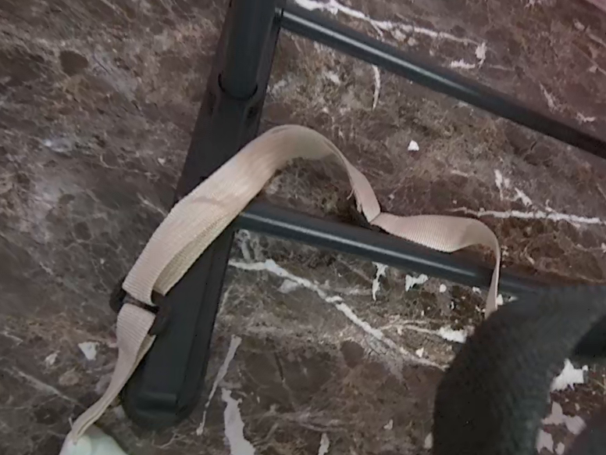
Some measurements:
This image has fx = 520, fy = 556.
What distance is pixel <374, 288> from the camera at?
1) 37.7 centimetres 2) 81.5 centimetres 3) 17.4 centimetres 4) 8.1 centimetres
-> 1
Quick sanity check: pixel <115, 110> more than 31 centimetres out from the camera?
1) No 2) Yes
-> 2
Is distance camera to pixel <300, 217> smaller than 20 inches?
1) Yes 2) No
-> 1
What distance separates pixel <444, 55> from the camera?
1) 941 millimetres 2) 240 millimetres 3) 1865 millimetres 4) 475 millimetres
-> 4
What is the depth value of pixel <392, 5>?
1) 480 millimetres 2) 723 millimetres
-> 1
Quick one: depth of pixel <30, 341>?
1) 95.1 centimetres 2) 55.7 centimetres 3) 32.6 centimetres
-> 3
